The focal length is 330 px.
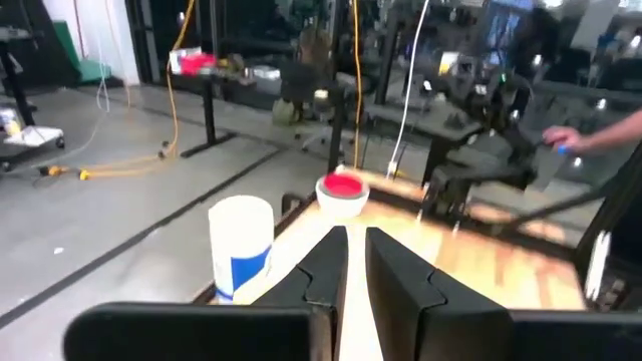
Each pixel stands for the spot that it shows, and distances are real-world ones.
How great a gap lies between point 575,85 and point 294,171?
2.772m

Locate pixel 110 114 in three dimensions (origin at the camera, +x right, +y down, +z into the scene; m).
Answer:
(-2.508, -0.814, 3.785)

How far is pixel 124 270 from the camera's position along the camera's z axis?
1809 mm

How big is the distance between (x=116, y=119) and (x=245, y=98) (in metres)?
1.592

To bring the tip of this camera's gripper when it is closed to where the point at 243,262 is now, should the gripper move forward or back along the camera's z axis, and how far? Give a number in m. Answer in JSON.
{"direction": "forward", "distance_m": 0.431}

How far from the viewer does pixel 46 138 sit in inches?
107.78

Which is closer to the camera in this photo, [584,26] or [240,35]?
[584,26]

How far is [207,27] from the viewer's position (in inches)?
169.44

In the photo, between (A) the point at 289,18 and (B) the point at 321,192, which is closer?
(B) the point at 321,192

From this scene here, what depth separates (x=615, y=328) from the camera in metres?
0.035

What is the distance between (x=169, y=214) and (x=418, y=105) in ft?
5.963

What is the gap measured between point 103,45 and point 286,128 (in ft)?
9.610

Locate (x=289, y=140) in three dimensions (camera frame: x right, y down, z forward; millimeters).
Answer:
(-388, -484, 3654)

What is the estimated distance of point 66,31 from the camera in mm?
4195

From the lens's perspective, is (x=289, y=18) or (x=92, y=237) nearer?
(x=92, y=237)

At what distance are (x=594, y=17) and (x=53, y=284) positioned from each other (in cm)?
450.9

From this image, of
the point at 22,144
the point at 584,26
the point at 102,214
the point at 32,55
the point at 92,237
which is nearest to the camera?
the point at 92,237

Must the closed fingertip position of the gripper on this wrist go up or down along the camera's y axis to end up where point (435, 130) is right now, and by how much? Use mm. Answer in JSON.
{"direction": "up", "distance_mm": 227}

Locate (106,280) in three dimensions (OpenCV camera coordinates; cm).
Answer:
(-117.2, 52.0, 173.5)

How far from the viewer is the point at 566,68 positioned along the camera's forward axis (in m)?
3.051

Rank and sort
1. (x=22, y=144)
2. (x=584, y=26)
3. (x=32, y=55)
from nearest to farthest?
(x=22, y=144) < (x=584, y=26) < (x=32, y=55)

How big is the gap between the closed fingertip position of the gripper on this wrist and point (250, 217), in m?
0.463

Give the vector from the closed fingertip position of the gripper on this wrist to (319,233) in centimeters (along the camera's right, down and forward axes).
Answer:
(-2.2, 11.3, 76.4)

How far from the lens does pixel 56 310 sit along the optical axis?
61.10 inches

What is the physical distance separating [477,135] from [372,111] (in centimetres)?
45.3

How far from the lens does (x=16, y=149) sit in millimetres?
2564

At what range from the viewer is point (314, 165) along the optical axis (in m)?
3.182
